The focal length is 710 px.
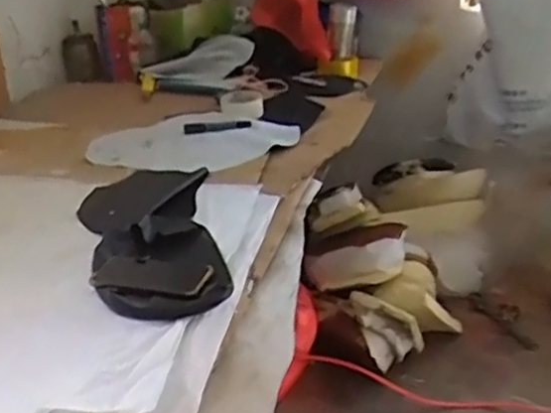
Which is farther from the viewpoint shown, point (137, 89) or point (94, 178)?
point (137, 89)

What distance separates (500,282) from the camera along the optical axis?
7.042ft

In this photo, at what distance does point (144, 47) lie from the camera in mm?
1845

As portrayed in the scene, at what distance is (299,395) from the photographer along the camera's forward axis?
1722mm

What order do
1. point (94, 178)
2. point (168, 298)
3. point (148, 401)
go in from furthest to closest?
point (94, 178) → point (168, 298) → point (148, 401)

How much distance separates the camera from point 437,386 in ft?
5.857

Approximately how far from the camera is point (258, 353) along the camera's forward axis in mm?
999

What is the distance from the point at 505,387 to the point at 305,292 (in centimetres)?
55.0

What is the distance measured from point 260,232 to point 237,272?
0.122 meters

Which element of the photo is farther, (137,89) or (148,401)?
(137,89)

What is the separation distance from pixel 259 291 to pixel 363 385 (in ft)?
2.636

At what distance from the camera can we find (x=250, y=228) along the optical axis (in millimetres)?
1108

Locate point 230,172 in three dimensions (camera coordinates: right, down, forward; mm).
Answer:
(-79, -60, 1246)

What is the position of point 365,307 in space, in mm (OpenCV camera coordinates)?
(226, 253, 1786)

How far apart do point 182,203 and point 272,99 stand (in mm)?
440

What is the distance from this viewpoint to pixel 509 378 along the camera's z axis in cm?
181.8

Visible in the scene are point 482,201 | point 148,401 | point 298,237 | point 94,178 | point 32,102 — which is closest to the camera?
point 148,401

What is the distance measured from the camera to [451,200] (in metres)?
2.056

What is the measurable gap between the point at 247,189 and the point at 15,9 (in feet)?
2.918

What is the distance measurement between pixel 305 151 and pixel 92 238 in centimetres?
43.9

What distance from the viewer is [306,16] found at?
5.790ft

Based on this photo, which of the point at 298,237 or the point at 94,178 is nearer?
the point at 298,237

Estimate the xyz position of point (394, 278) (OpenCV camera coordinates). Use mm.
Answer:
(307, 186, 1846)
